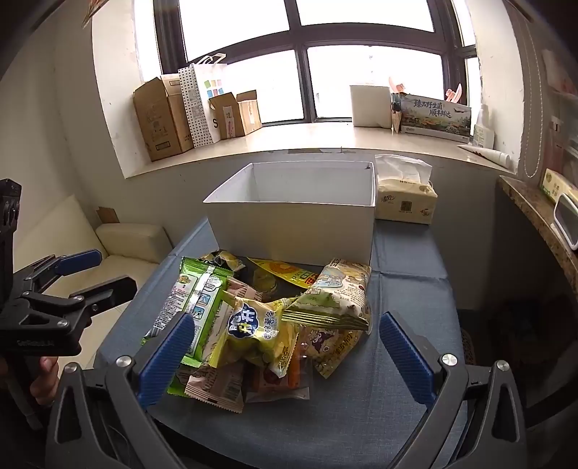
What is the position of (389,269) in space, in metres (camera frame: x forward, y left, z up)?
(0.345, -0.176, -0.034)

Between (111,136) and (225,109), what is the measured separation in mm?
532

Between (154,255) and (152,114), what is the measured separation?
656 mm

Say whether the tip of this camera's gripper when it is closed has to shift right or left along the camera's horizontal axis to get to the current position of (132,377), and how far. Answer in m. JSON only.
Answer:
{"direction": "left", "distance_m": 0.056}

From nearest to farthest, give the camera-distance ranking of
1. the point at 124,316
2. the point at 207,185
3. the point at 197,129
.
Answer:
1. the point at 124,316
2. the point at 207,185
3. the point at 197,129

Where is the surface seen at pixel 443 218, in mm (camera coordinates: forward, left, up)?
(517, -456, 90)

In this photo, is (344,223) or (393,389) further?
(344,223)

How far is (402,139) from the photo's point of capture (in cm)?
57.2

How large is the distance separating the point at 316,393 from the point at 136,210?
3.520 feet

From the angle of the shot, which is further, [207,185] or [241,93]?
[241,93]

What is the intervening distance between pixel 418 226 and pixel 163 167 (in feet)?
2.712

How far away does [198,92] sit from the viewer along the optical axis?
0.706 meters

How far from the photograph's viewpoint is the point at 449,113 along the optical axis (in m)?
0.529

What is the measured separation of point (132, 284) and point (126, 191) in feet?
3.239

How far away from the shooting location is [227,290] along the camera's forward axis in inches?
11.89

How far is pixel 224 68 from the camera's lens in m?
0.812

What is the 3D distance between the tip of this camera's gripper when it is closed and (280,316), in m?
0.110

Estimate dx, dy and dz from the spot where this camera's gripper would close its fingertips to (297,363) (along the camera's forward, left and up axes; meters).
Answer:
(0.090, -0.012, -0.087)

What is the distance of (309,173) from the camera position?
1.592 ft

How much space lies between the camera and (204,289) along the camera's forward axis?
0.927ft

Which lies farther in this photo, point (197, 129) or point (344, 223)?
point (197, 129)

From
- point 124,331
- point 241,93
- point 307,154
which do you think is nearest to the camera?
point 124,331

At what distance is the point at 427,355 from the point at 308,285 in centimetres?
22.9

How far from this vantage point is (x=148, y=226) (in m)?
0.893

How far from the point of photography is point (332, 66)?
0.765 meters

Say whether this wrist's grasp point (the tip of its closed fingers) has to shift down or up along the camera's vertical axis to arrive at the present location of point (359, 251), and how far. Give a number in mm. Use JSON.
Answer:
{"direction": "up", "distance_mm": 34}

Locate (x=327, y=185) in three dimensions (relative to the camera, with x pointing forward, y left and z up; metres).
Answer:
(0.487, -0.098, 0.148)
